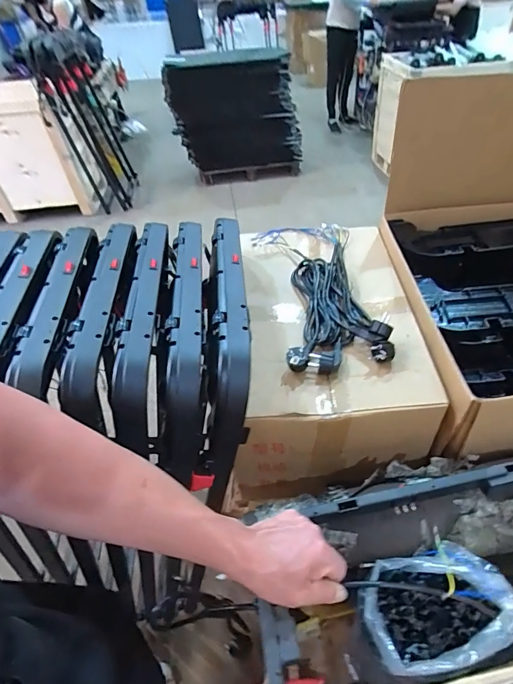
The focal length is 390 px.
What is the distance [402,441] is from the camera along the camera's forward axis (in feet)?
1.972

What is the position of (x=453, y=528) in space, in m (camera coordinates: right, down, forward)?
(0.264, 0.251, 0.481)

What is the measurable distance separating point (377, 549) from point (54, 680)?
1.313ft

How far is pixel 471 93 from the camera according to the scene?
69.5 centimetres

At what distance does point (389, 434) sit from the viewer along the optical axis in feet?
1.929

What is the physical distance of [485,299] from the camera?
2.358ft

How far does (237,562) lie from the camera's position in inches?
15.43

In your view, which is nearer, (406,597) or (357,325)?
(406,597)

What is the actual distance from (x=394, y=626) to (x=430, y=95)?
84.8 centimetres

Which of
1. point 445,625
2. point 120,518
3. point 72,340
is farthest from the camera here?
point 72,340

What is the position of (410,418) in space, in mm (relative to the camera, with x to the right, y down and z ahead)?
(232, 116, 558)

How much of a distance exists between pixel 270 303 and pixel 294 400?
239 millimetres

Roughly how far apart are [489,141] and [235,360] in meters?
0.719

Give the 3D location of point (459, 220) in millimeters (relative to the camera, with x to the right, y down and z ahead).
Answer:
(495, -290, 926)

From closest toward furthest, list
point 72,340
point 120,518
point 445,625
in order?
point 120,518 < point 445,625 < point 72,340

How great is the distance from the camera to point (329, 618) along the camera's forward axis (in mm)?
597

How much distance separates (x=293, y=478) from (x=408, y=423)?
22.3 centimetres

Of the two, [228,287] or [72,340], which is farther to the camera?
[228,287]

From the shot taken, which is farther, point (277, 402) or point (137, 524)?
point (277, 402)

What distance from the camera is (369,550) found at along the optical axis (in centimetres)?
49.9

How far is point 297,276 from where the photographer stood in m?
0.821

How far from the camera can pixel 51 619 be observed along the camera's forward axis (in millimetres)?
480

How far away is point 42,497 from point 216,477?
0.316 metres
